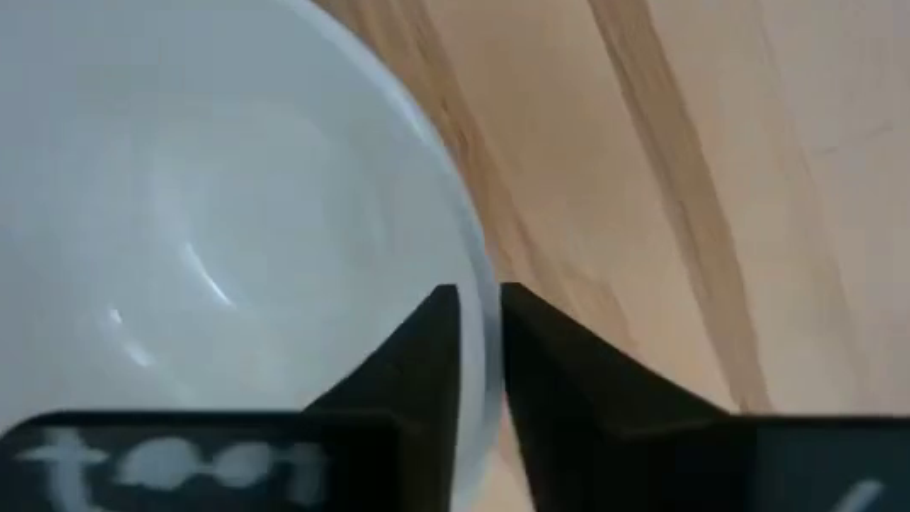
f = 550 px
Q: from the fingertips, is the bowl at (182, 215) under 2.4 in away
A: No.
